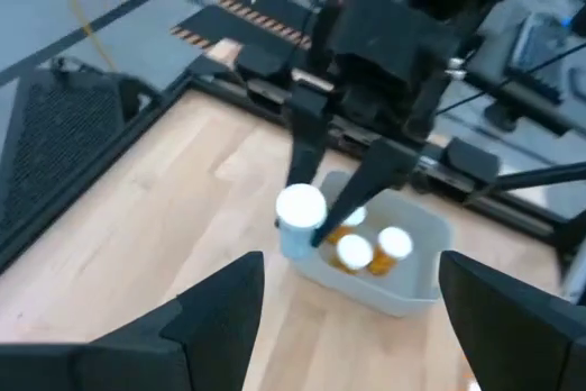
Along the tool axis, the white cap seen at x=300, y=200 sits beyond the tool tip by 90 millimeters.
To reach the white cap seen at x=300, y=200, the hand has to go left.
